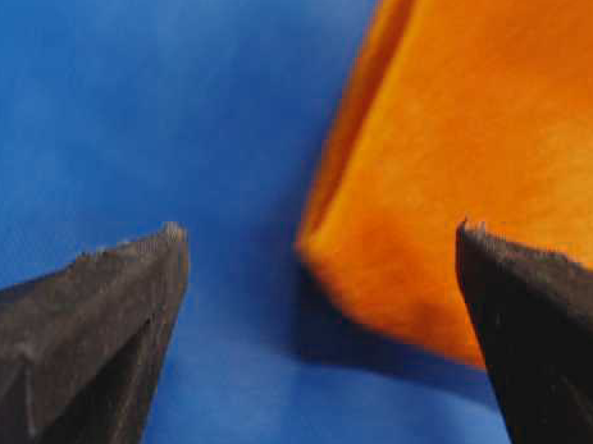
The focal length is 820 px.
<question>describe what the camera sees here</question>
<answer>a piece of folded orange fabric comes in from the right, with one corner pointing toward the middle of the view. it rests on something blue, and two dark, worn gripper fingers stick in from the lower left and right. the picture is fairly blurry.</answer>
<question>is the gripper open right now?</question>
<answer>yes, its two fingers are spread apart.</answer>
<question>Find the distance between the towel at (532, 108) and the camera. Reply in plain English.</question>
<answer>The camera is 0.203 meters from the towel at (532, 108).</answer>
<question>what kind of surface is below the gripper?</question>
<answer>a plain blue surface</answer>
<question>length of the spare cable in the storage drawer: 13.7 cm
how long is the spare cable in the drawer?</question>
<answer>the spare cable is 13.7 cm long.</answer>
